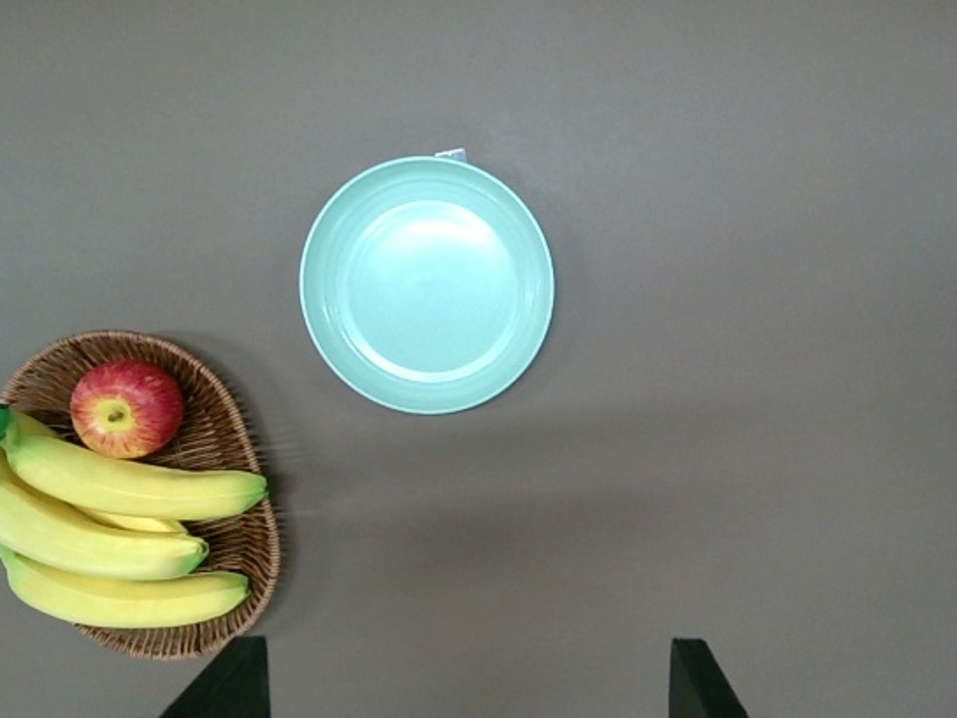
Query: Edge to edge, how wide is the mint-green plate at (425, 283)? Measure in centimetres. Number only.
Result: 19.9
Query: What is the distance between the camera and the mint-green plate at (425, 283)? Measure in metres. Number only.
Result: 0.545
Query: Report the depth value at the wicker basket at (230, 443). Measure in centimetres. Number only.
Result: 54.2
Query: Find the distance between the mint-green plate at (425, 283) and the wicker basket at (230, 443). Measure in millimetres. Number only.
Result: 201
